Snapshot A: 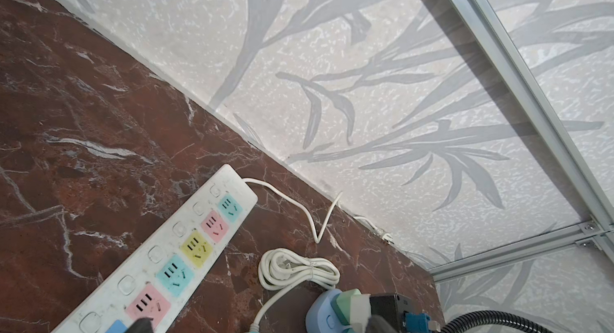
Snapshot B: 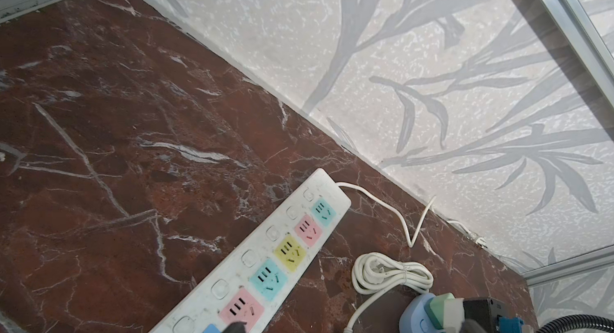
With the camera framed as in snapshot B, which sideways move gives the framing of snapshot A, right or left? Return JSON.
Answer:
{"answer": "right"}
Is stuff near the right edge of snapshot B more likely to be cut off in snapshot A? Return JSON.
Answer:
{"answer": "no"}
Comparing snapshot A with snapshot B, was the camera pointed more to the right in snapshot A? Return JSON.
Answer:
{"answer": "yes"}
